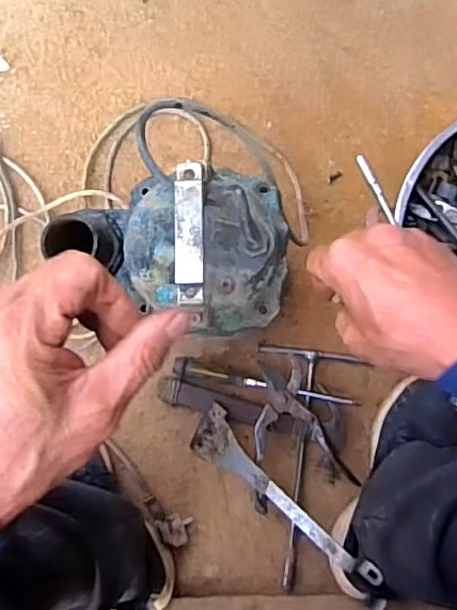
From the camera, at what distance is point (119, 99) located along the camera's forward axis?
2.921 ft

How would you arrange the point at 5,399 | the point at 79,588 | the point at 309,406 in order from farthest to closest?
the point at 309,406 → the point at 79,588 → the point at 5,399

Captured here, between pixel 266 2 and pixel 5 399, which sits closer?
pixel 5 399

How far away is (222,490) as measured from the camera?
0.866 m

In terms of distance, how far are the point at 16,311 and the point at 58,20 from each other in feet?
2.639

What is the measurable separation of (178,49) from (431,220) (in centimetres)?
45.5

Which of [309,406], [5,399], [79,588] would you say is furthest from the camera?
[309,406]

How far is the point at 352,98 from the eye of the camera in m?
0.869

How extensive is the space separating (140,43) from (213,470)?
65.3 cm

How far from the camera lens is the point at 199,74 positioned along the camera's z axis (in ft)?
2.882

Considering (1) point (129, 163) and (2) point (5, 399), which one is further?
(1) point (129, 163)

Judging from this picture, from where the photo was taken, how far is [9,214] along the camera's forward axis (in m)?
0.886

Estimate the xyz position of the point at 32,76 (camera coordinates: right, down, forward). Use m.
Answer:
(-0.316, -0.370, 0.897)

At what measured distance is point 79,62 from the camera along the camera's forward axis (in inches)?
35.17

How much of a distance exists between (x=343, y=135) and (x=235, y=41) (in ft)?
0.723

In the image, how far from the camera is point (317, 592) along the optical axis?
0.867 m

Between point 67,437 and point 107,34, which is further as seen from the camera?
point 107,34

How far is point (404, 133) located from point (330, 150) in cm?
11.0

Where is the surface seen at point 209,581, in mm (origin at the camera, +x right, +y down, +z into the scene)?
(-31, 374, 861)

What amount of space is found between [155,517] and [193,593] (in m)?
0.121

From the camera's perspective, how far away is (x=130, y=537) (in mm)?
716

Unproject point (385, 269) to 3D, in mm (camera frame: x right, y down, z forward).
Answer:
(91, -23, 361)

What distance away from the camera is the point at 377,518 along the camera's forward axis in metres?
0.725
